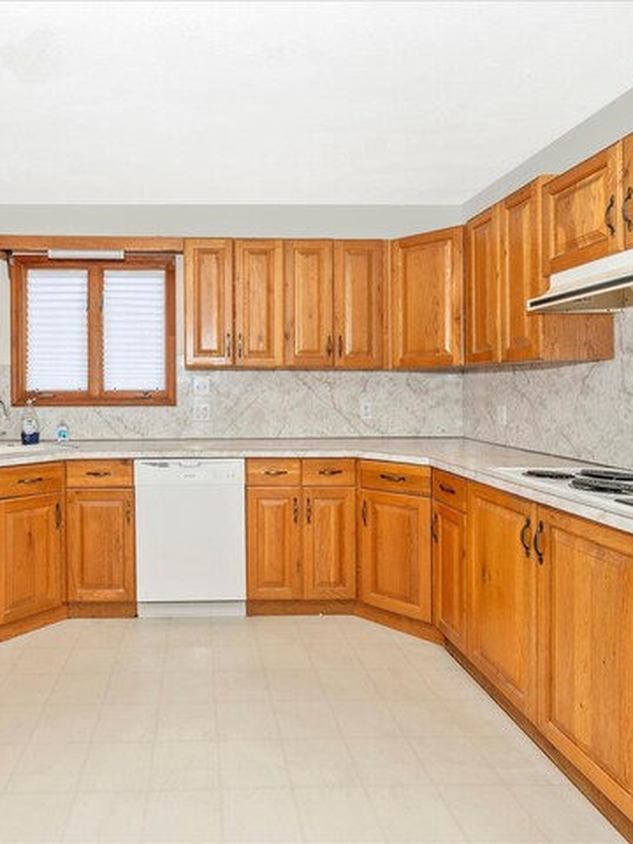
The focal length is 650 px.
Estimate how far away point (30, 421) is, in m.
3.926
